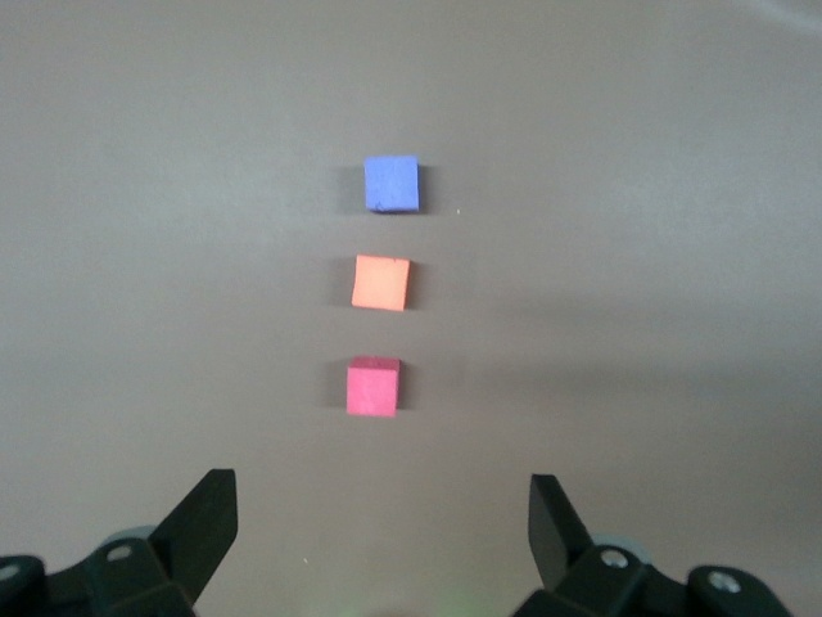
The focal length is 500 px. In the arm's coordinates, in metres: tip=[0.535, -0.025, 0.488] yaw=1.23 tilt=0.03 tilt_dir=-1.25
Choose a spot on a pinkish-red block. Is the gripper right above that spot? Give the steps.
Pinkish-red block: pixel (373, 375)
Going straight down, the gripper lands at: (415, 322)
Error right in the image ~ -0.051 m
Error up in the image ~ -0.059 m
Image right, in the arm's axes = (cos(yaw), sin(yaw)) = (cos(1.23), sin(1.23)) = (0.334, 0.942)
Image up, in the arm's axes = (-sin(yaw), cos(yaw)) = (-0.942, 0.334)
Move = error right * image right + error up * image up = -0.051 * (0.334, 0.942) + (-0.059) * (-0.942, 0.334) = (0.039, -0.068) m
Target = tip + move = (0.535, -0.025) + (0.039, -0.068) = (0.574, -0.093) m
Length of the move = sqrt(0.039**2 + (-0.068)**2) = 0.078 m
Lined up (within 0.02 m)? 0.078 >= 0.02, so no
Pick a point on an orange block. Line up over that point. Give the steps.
Orange block: pixel (380, 282)
Going straight down, the gripper lands at: (415, 322)
Error right in the image ~ -0.039 m
Error up in the image ~ 0.055 m
Image right, in the arm's axes = (cos(yaw), sin(yaw)) = (cos(1.23), sin(1.23)) = (0.334, 0.942)
Image up, in the arm's axes = (-sin(yaw), cos(yaw)) = (-0.942, 0.334)
Move = error right * image right + error up * image up = -0.039 * (0.334, 0.942) + 0.055 * (-0.942, 0.334) = (-0.065, -0.018) m
Target = tip + move = (0.535, -0.025) + (-0.065, -0.018) = (0.470, -0.043) m
Length of the move = sqrt((-0.065)**2 + (-0.018)**2) = 0.067 m
Lined up already (within 0.02 m)? 0.067 >= 0.02, so no
